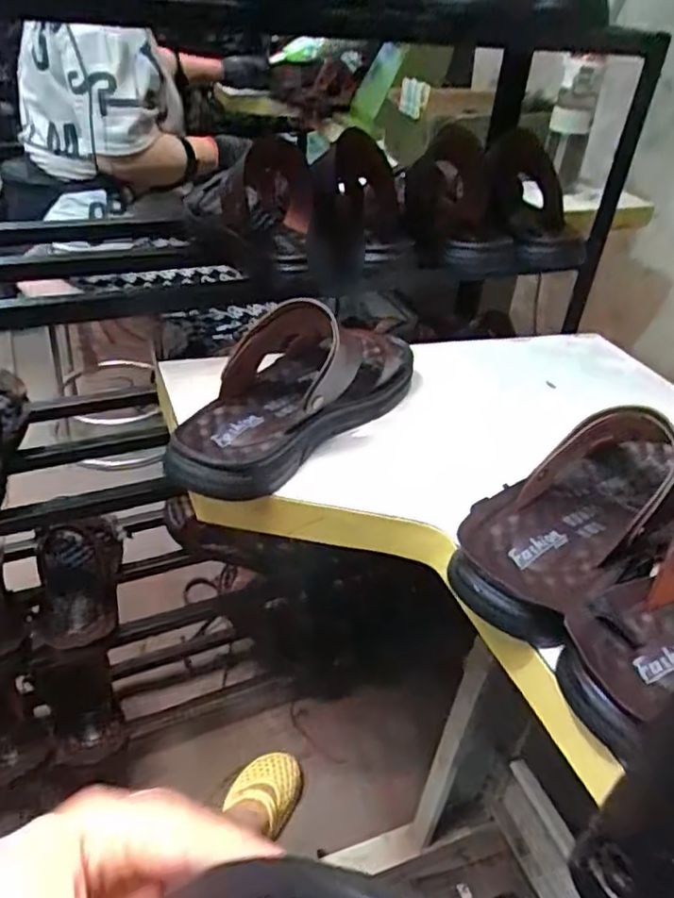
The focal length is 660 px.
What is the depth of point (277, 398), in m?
0.496
